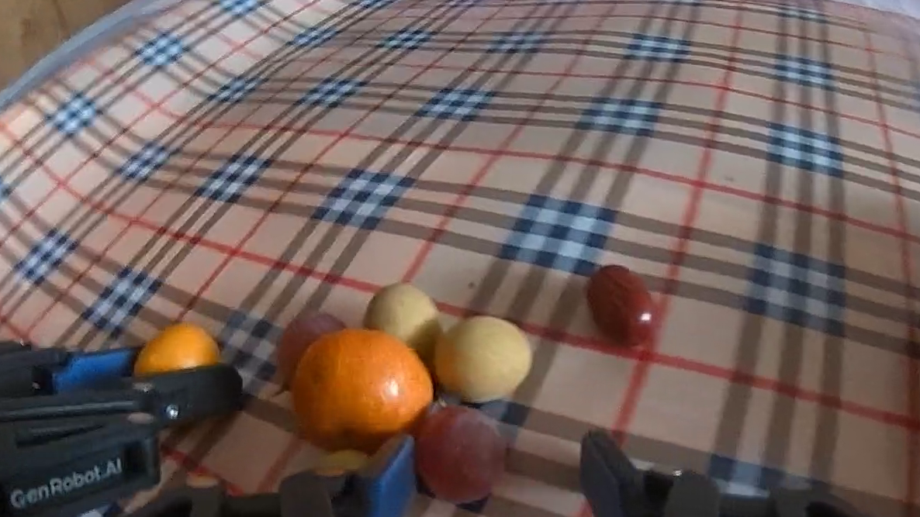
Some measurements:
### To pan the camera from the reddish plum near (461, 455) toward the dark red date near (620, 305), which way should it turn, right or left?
Right

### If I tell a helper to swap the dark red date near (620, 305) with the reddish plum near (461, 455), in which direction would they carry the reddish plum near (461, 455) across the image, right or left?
Right

